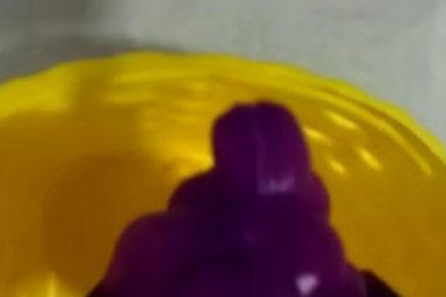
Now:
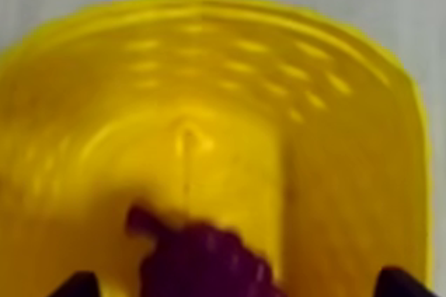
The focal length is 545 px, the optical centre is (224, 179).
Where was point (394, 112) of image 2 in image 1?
[433, 208]
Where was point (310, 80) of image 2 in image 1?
[334, 146]
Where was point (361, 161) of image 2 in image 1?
[382, 247]
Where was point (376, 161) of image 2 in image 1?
[401, 254]
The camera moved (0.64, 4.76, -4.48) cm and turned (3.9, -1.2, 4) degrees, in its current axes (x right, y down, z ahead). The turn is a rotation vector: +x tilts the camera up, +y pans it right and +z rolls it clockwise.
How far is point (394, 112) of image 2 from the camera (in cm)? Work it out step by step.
Match in image 1: (433, 208)
Lens distortion: too large to triangulate
Depth ~ 23.1 cm
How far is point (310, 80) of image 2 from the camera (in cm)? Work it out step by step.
Match in image 1: (334, 146)
Lens distortion: small
Corrected for the turn = (334, 146) rotated by (-3.9, 1.2, -4) degrees = (344, 175)
Shift in y = 175 - 80 = 95 px
Pixels from centre = 175 - 179 = -4 px
Depth = (focal length * move down - pixels from centre * move ahead) / shift = (545 * 4.76 - (-4) * (-4.48)) / 95 = (2594.2 - 17.92) / 95 = 2576.28 / 95 = 27.1 cm
